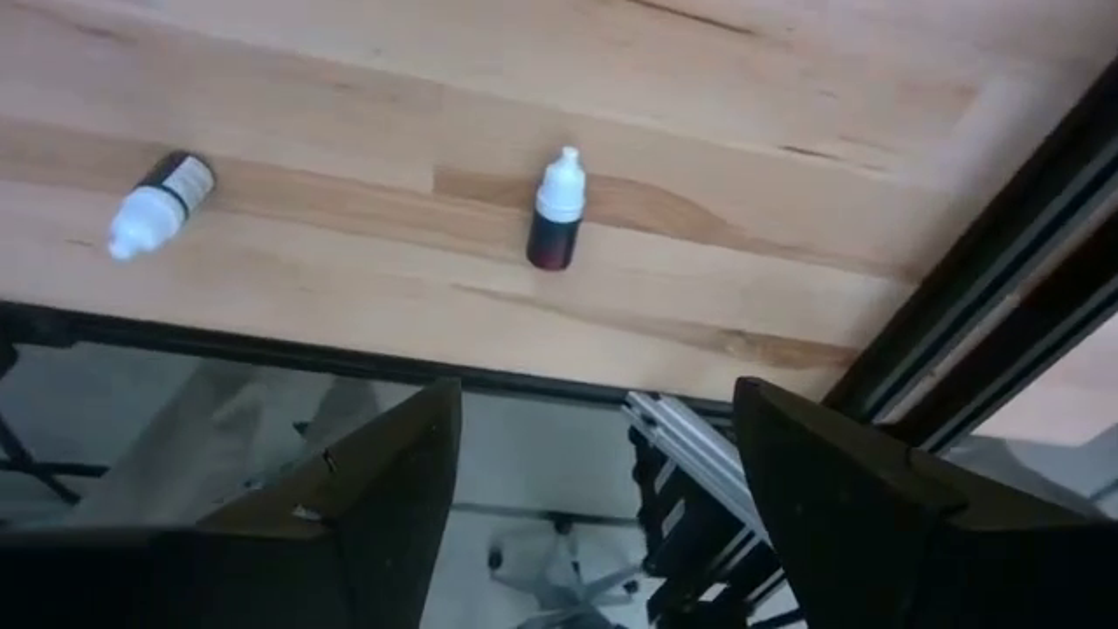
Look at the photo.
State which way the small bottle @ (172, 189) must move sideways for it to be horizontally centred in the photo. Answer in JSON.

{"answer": "right"}

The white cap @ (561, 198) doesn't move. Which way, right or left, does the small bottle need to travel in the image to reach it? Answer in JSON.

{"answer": "right"}

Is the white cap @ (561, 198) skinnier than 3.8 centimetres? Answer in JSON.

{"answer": true}

